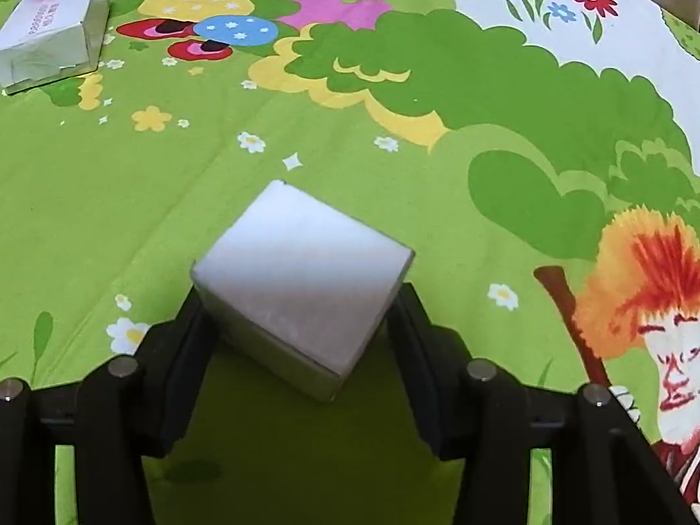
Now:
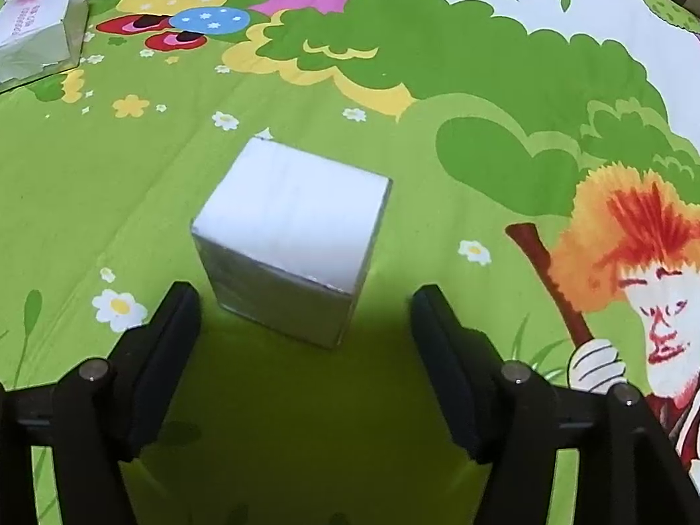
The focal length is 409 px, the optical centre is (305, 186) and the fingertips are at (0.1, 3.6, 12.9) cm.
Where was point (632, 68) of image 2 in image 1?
[659, 106]
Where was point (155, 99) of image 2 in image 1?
[178, 113]
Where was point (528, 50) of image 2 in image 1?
[559, 83]
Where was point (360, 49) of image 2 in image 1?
[392, 71]
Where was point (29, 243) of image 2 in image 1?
[40, 260]
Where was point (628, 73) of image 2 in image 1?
[655, 111]
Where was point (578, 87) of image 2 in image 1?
[607, 124]
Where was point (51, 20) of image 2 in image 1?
[71, 21]
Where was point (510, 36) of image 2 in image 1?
[541, 66]
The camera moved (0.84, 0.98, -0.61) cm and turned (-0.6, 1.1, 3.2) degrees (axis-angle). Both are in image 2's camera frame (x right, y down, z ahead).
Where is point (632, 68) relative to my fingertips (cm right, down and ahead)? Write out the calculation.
Same point in image 1: (659, 106)
Lens distortion: too large to triangulate
Depth ≈ 19.5 cm
Right of the camera ≈ 21.4 cm
Down from the camera ≈ -7.7 cm
From the fingertips = (right, down, depth) - fingertips = (21.4, -7.7, 19.5) - (0.1, 3.6, 12.9) = (21.3, -11.3, 6.6) cm
If I closed now, would that point be between the fingertips? no
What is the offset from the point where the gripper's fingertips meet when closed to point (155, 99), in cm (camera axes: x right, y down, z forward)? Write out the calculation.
Same point in image 1: (178, 113)
Lens distortion: too large to triangulate
Depth ≈ 19.0 cm
Right of the camera ≈ -7.4 cm
Down from the camera ≈ -4.3 cm
From the fingertips = (right, down, depth) - fingertips = (-7.4, -4.3, 19.0) - (0.1, 3.6, 12.9) = (-7.5, -7.9, 6.1) cm
If I closed now, would that point be between the fingertips? no
